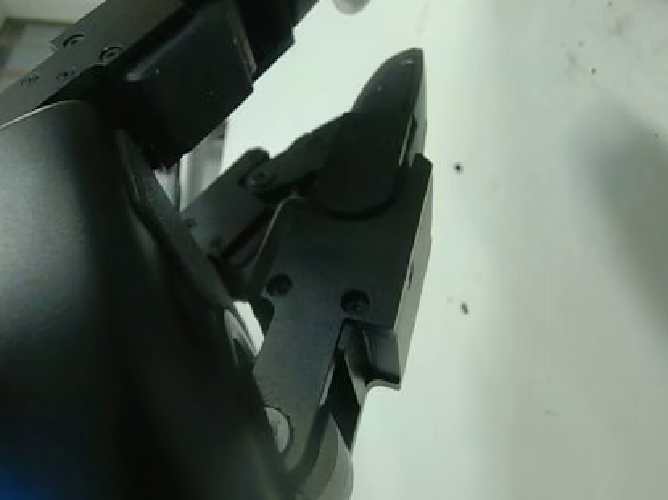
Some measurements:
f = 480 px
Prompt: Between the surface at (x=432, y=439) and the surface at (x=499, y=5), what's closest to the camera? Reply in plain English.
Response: the surface at (x=499, y=5)

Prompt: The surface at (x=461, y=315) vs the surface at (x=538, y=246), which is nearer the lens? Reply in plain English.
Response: The closer one is the surface at (x=538, y=246).

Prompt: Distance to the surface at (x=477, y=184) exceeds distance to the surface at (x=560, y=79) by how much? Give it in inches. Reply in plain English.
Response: Close to 1.3 inches.

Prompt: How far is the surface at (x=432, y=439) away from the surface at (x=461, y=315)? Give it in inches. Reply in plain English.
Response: About 2.5 inches apart.

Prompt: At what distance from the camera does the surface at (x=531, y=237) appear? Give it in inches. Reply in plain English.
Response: 6.5 inches or so.

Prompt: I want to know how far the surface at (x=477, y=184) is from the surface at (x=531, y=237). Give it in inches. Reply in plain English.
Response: 1.1 inches

